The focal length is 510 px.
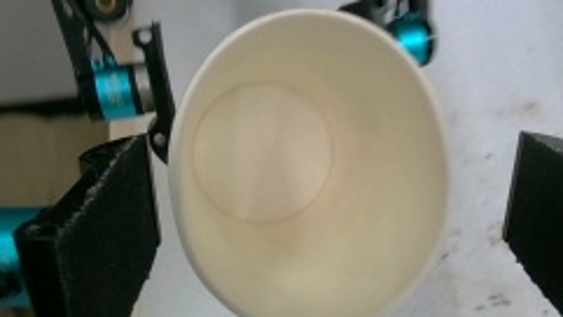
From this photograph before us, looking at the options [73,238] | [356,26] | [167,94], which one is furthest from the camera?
[167,94]

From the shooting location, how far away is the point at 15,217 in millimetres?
82

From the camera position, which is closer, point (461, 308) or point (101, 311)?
point (101, 311)

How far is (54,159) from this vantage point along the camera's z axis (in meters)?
0.38

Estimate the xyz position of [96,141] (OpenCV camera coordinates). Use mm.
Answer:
(-139, -13, 389)

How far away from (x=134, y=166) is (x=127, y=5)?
0.06m

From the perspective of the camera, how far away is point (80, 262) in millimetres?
74

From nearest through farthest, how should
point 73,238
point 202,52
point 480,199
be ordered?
point 73,238, point 480,199, point 202,52

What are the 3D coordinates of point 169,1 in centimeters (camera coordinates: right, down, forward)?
(-6.6, -9.3, 31.0)

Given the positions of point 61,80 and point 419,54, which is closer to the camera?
point 419,54

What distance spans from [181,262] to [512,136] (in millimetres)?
179

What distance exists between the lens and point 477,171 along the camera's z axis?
254 mm

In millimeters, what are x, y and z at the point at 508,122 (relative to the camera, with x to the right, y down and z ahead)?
(119, -19, 266)

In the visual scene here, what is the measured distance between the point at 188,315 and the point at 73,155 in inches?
8.02

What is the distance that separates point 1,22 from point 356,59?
1.26 m

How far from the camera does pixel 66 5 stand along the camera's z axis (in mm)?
135

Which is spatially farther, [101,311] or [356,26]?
[356,26]

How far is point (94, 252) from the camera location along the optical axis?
3.12 inches

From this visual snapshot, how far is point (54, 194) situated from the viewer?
362mm

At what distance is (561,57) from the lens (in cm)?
28.4

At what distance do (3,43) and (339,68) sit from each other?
1215 mm

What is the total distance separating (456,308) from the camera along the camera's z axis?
0.22 meters

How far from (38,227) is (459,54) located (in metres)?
0.26
